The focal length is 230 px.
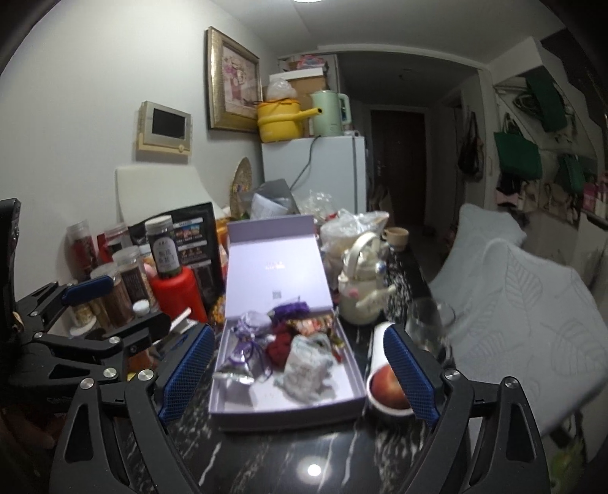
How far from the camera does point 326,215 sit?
0.869m

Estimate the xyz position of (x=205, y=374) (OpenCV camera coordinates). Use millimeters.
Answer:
(-177, 218, 381)

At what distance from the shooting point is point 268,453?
9.49 inches

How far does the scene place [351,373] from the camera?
344 mm

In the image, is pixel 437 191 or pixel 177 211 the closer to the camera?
pixel 177 211

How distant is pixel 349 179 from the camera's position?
3.420 ft

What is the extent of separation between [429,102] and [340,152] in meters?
2.864

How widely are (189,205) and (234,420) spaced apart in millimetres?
629

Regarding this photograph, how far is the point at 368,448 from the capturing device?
0.235 meters

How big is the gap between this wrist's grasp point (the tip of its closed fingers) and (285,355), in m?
0.280

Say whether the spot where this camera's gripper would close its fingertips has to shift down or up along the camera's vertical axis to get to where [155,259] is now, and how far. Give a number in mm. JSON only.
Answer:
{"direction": "up", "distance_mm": 36}

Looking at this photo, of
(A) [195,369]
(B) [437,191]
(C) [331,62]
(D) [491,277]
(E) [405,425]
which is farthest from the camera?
(B) [437,191]

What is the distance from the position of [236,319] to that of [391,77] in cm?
269.6

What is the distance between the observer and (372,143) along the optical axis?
330.7 cm

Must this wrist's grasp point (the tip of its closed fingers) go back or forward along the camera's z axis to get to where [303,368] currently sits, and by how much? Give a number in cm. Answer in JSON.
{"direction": "forward", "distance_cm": 19.7}

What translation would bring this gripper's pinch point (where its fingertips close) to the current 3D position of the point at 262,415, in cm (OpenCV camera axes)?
(-5.0, 17.3, 13.2)

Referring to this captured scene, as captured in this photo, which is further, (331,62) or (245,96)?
(331,62)

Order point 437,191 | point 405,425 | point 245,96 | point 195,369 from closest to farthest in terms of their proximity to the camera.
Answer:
point 195,369 < point 405,425 < point 245,96 < point 437,191

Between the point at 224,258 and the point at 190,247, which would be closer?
the point at 190,247

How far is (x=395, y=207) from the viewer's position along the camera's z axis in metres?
3.599

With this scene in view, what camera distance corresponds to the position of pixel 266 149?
1072 millimetres

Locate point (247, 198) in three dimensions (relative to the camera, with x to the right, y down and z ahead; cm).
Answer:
(-17.4, -20.6, 76.1)

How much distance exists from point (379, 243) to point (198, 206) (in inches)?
16.29

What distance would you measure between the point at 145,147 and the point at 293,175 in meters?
0.728

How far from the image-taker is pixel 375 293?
43.6 centimetres

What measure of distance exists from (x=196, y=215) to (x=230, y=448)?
0.480 meters

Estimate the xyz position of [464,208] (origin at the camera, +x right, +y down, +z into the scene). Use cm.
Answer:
(70.1, -21.7, 79.8)
